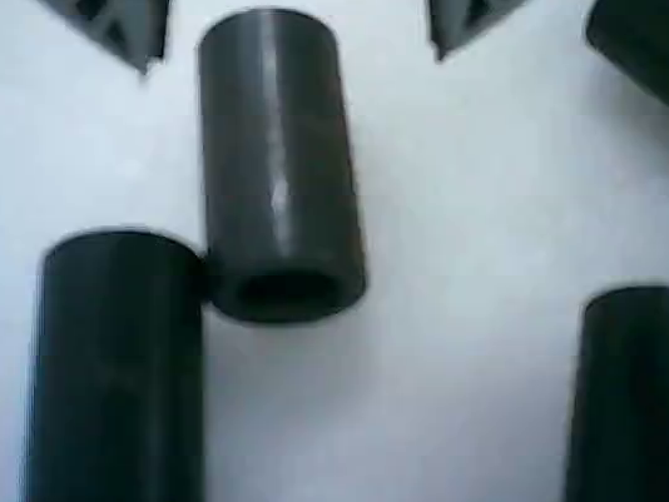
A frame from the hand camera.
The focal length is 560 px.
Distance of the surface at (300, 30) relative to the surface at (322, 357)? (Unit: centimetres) 11.9 cm
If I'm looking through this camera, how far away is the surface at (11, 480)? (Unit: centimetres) 23.7 cm
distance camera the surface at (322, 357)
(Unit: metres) 0.203 m
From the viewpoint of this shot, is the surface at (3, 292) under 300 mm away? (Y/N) Y
